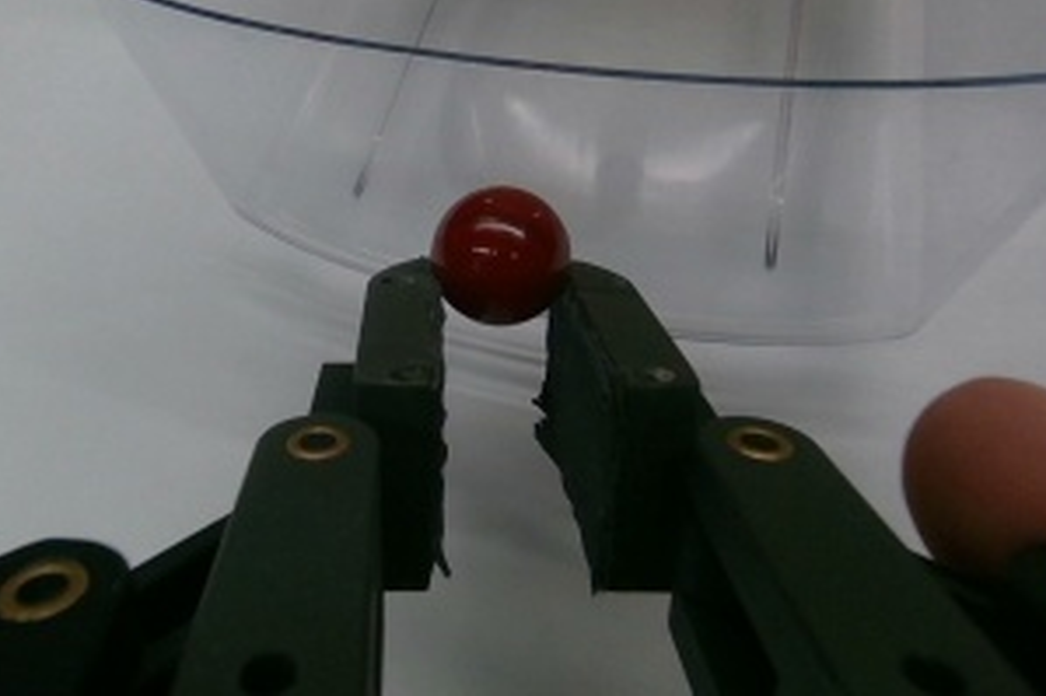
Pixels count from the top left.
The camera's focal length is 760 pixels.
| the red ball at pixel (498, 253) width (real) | 1.7 centimetres |
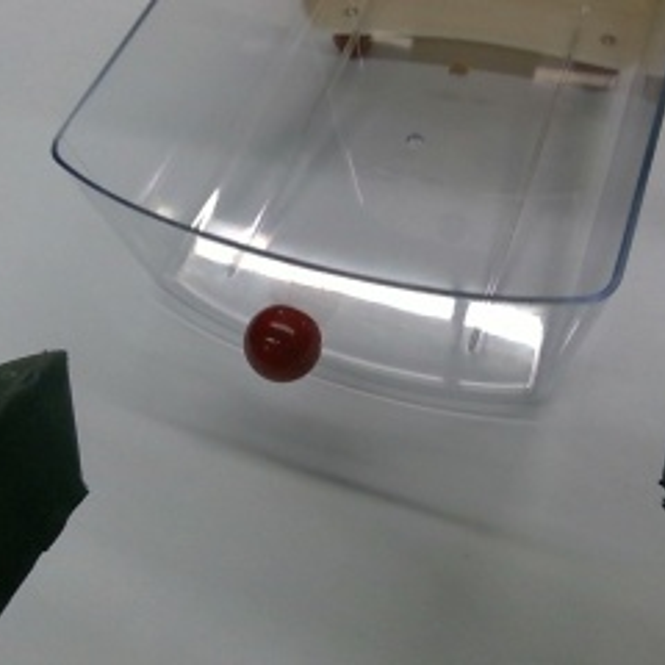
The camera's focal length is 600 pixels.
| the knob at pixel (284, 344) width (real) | 1.8 centimetres |
